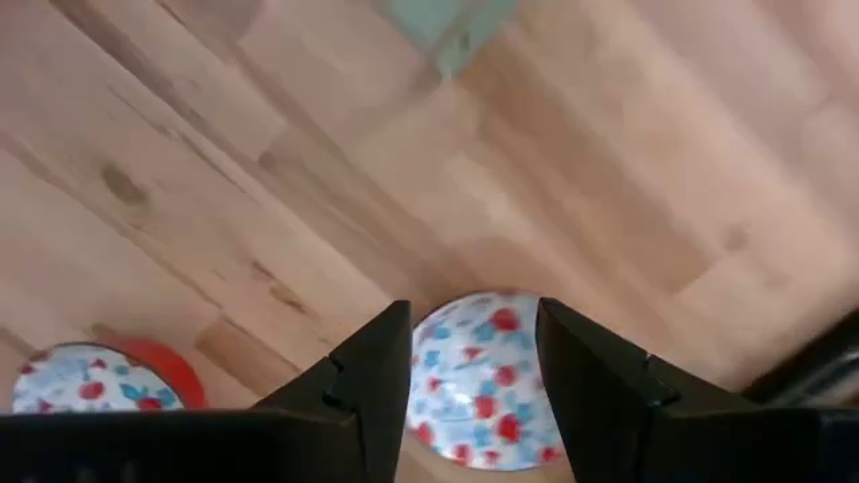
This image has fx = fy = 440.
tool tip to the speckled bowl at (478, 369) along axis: 14.8 centimetres
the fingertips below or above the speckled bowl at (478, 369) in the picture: above
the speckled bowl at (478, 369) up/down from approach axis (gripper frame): down: 12.6 centimetres
